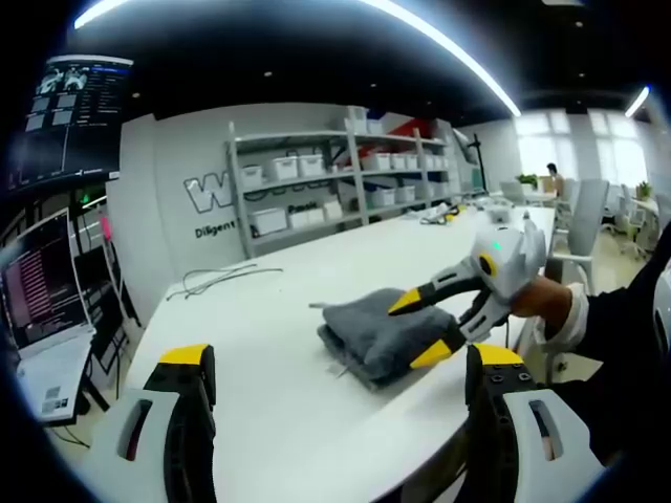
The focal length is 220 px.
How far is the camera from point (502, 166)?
4651 millimetres

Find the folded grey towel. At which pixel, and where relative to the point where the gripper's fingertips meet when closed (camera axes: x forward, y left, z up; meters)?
(372, 331), offset (0.186, -0.052, -0.068)

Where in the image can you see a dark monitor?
[42, 283]

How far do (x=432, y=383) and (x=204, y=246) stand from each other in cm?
317.2

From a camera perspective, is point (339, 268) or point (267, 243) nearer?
point (339, 268)

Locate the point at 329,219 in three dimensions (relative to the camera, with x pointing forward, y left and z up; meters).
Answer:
(3.196, 0.134, 0.456)

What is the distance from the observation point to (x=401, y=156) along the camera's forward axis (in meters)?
3.82

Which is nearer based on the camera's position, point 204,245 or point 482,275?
point 482,275

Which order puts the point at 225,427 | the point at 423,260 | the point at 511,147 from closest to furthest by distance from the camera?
the point at 225,427 < the point at 423,260 < the point at 511,147

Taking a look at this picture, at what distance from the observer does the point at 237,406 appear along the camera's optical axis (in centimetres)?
24.1

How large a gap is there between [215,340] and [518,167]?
22.503ft

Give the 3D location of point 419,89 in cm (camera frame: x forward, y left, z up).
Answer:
(333.0, -160.0, 319.5)

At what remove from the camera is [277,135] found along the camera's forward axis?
243.3 cm

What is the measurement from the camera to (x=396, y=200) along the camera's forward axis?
13.878ft

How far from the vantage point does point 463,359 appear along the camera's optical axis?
0.854ft

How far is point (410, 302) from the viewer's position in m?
0.26

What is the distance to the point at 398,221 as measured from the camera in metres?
1.57

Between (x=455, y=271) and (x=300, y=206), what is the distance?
135.40 inches

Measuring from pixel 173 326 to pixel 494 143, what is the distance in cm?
720.9
